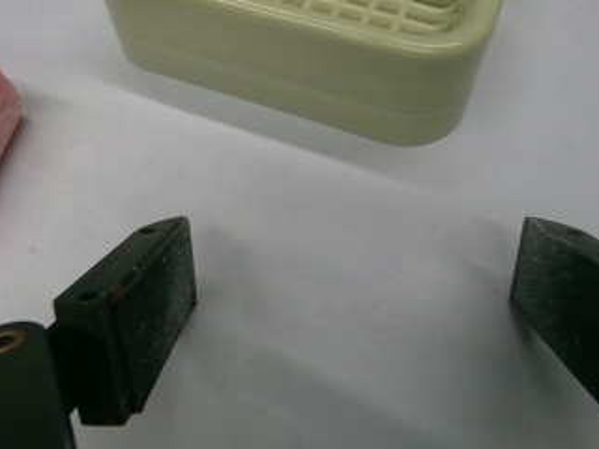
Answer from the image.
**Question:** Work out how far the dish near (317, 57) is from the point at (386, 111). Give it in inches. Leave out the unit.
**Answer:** 0.9

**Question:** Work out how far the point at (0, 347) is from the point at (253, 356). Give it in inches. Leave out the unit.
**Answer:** 1.9

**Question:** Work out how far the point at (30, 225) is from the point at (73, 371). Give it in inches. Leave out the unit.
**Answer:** 2.7

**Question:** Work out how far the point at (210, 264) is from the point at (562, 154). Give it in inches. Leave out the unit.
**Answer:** 4.3

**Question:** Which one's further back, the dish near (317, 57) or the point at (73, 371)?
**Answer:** dish near (317, 57)

